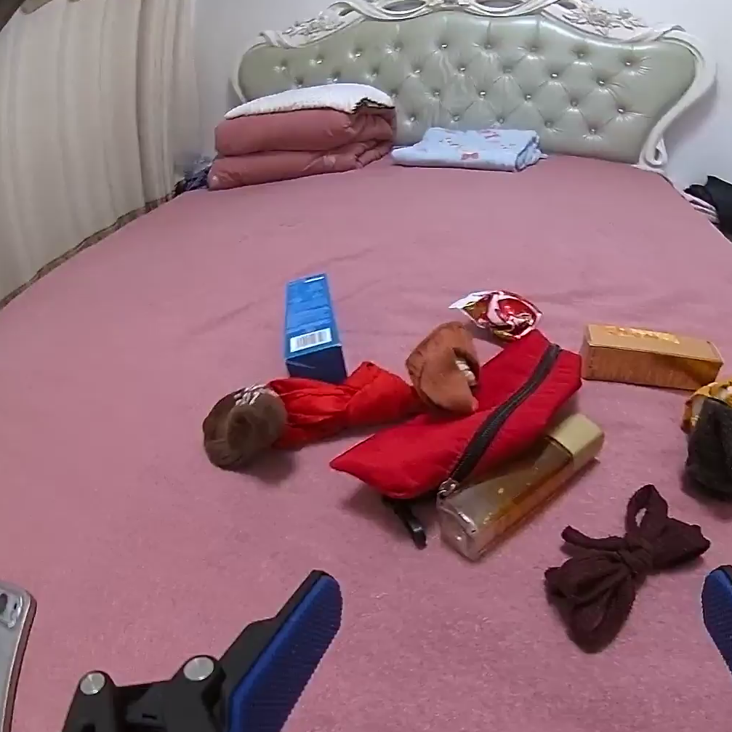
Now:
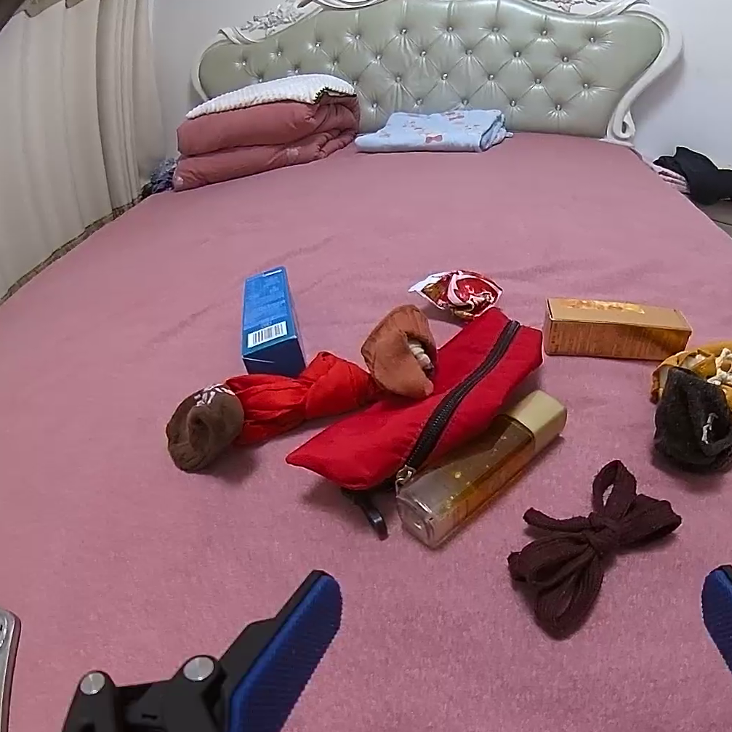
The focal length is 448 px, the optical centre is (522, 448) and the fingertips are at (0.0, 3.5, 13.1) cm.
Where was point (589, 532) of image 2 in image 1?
[624, 552]
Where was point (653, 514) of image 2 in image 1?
[684, 537]
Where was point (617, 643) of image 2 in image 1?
[646, 658]
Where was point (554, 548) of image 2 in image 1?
[593, 565]
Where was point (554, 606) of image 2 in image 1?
[588, 620]
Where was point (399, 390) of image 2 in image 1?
[446, 405]
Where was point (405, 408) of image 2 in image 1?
[450, 422]
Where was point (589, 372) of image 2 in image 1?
[625, 398]
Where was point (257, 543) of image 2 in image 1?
[294, 542]
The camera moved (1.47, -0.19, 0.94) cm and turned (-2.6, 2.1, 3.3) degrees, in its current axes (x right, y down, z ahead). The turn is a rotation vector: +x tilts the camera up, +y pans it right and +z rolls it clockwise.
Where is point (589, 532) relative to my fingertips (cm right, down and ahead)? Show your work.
In image 1: (624, 552)
Lens distortion: too large to triangulate
Estimated depth ≈ 22.1 cm
Right of the camera = (x - centre x) * depth / focal length = (589 - 522) * 22.1 / 448 = 3.3 cm
Down from the camera = (y - centre y) * depth / focal length = (532 - 448) * 22.1 / 448 = 4.1 cm
From the fingertips = (right, down, depth) - fingertips = (3.3, 4.1, 22.1) - (0.0, 3.5, 13.1) = (3.3, 0.6, 9.0) cm
Between the fingers? no
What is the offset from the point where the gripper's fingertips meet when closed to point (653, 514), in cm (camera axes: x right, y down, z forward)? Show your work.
In image 1: (684, 537)
Lens distortion: too large to triangulate
Estimated depth ≈ 23.1 cm
Right of the camera ≈ 7.1 cm
Down from the camera ≈ 3.5 cm
From the fingertips = (right, down, depth) - fingertips = (7.1, 3.5, 23.1) - (0.0, 3.5, 13.1) = (7.1, 0.0, 10.0) cm
Between the fingers? no
